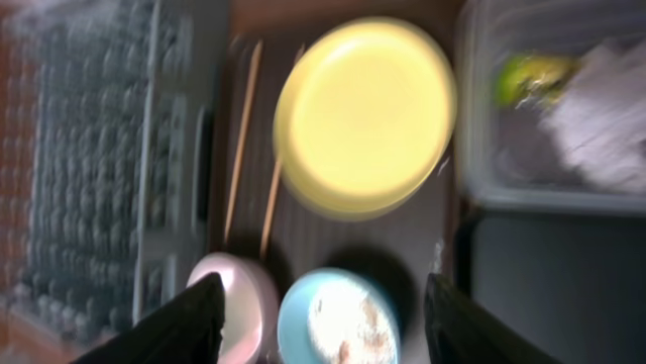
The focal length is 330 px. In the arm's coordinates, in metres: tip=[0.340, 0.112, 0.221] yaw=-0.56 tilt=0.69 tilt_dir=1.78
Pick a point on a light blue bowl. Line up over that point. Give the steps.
Light blue bowl: at (295, 343)
Going straight down, the gripper lands at: (446, 231)
Gap right in the image ≈ -0.139 m
Gap up in the image ≈ -0.117 m
Image right, in the arm's axes = (cos(yaw), sin(yaw)) = (cos(-0.56), sin(-0.56)) = (0.847, -0.531)
Image up, in the arm's axes = (-sin(yaw), cos(yaw)) = (0.531, 0.847)
Move = gap right × image right + gap up × image up = -0.139 × (0.847, -0.531) + (-0.117) × (0.531, 0.847) = (-0.180, -0.025) m
Target = tip + move = (0.340, 0.112) + (-0.180, -0.025) = (0.160, 0.087) m
Length of the move = √((-0.180)² + (-0.025)²) = 0.182 m
Lined up before the move (within 0.02 m)? 0.182 ≥ 0.02, so no
